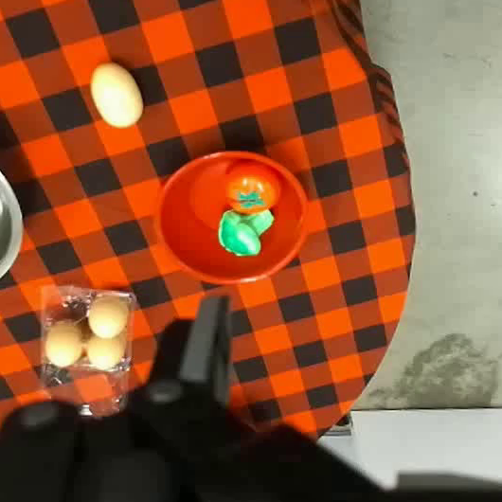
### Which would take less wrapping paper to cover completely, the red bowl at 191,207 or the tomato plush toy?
the tomato plush toy

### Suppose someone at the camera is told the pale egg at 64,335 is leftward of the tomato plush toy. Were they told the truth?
yes

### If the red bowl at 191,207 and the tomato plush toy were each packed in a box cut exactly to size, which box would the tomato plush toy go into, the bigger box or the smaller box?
the smaller box

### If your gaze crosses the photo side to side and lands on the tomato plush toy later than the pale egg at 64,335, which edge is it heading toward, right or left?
right

